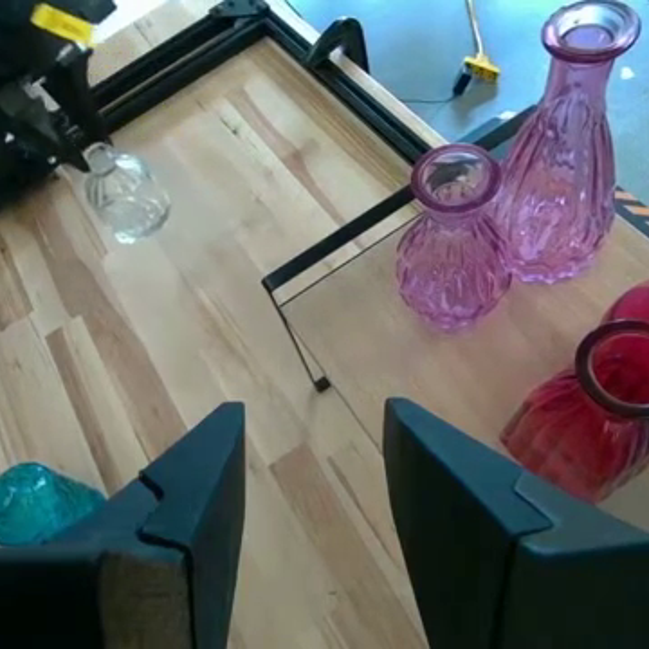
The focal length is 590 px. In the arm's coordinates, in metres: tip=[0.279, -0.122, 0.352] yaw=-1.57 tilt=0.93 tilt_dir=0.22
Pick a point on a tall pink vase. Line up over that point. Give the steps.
Tall pink vase: at (556, 204)
Where the gripper would land: (418, 603)
Offset right in the image ~ 0.100 m
Offset up in the image ~ 0.161 m
Image right, in the arm's axes = (cos(yaw), sin(yaw)) = (cos(-1.57), sin(-1.57)) = (0.001, -1.000)
Image up, in the arm's axes = (-sin(yaw), cos(yaw)) = (1.000, 0.001)
Move = offset right * image right + offset up * image up = 0.100 * (0.001, -1.000) + 0.161 * (1.000, 0.001) = (0.161, -0.100) m
Target = tip + move = (0.279, -0.122) + (0.161, -0.100) = (0.440, -0.222) m
Distance to move = sqrt(0.161**2 + (-0.100)**2) = 0.190 m
Lined up to begin with (within 0.02 m)? 0.190 >= 0.02, so no
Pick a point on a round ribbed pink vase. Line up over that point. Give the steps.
Round ribbed pink vase: at (451, 262)
Where the gripper would land: (418, 603)
Offset right in the image ~ 0.045 m
Offset up in the image ~ 0.136 m
Image right, in the arm's axes = (cos(yaw), sin(yaw)) = (cos(-1.57), sin(-1.57)) = (0.001, -1.000)
Image up, in the arm's axes = (-sin(yaw), cos(yaw)) = (1.000, 0.001)
Move = offset right * image right + offset up * image up = 0.045 * (0.001, -1.000) + 0.136 * (1.000, 0.001) = (0.136, -0.045) m
Target = tip + move = (0.279, -0.122) + (0.136, -0.045) = (0.415, -0.167) m
Distance to move = sqrt(0.136**2 + (-0.045)**2) = 0.143 m
Lined up to begin with (within 0.02 m)? 0.143 >= 0.02, so no
